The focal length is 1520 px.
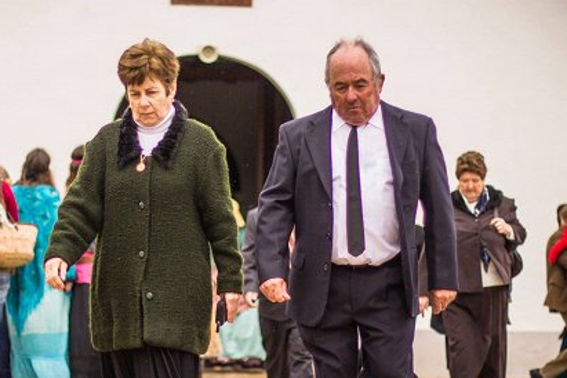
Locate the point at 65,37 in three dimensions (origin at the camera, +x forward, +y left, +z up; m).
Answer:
(15.98, 2.30, 1.59)

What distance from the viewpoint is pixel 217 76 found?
1664cm

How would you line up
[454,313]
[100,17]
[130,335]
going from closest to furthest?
[130,335]
[454,313]
[100,17]

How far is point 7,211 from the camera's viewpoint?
439 inches

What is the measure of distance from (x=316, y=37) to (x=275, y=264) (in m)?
10.5

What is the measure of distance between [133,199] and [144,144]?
0.82 feet

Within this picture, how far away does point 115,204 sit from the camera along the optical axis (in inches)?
242

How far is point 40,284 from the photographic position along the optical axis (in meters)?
11.4

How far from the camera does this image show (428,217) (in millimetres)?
6213

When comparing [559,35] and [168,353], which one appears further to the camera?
[559,35]

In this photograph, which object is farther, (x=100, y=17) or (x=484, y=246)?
(x=100, y=17)

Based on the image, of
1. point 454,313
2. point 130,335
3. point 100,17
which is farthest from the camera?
point 100,17

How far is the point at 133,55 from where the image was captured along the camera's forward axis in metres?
6.15

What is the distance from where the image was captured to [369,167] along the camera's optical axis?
240 inches

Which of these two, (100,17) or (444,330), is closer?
(444,330)

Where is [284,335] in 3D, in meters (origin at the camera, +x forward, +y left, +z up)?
(10.96, -0.01, -1.06)

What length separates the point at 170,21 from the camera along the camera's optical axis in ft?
52.7

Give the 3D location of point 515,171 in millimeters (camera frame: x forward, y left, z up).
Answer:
(16521, -2496, 186)

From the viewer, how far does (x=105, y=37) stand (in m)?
16.0

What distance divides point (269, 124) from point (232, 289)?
10.7m

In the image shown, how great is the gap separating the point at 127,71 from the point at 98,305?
96cm

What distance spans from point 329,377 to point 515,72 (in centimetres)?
1101

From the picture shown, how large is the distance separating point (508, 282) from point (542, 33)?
6504mm
